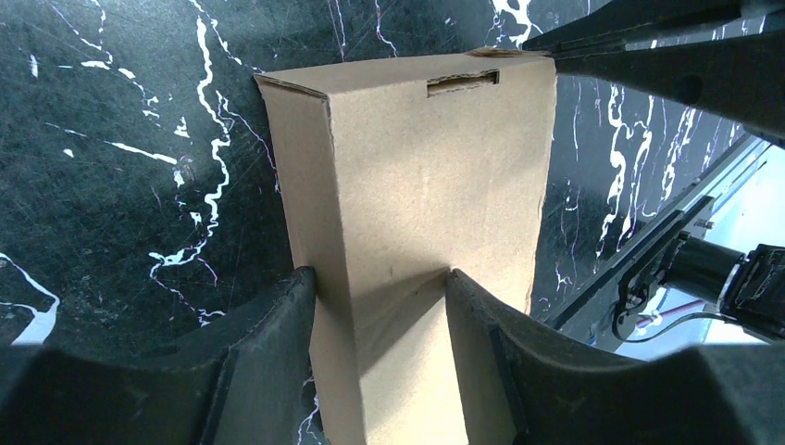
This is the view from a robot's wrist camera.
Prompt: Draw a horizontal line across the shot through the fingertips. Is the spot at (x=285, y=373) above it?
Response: No.

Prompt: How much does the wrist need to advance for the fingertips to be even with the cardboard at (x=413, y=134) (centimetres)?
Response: About 0.8 cm, forward only.

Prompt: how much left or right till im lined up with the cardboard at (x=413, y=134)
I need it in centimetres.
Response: Maybe 1.0 cm to the right.

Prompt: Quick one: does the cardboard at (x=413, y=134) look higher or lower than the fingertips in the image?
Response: In the image, the cardboard at (x=413, y=134) appears higher than the fingertips.

